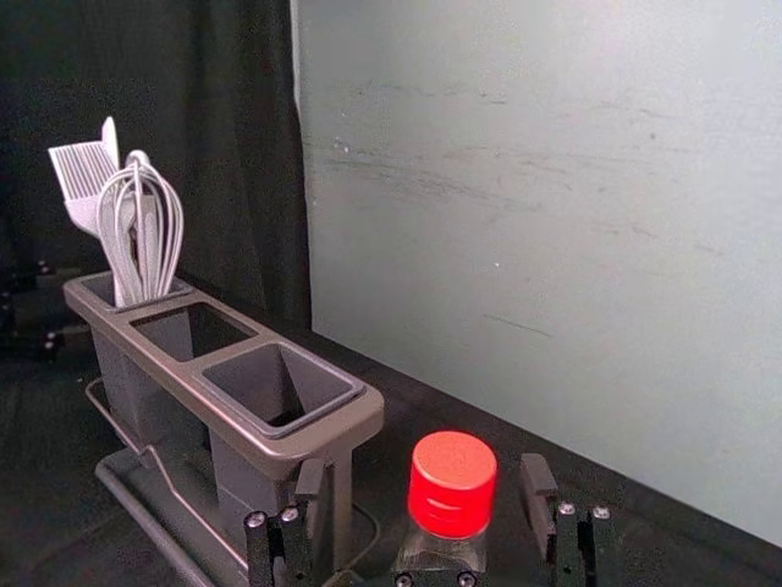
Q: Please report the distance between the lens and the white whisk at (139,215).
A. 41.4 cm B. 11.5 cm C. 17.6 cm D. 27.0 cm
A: D
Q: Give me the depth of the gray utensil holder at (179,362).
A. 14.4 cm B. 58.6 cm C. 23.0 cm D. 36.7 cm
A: C
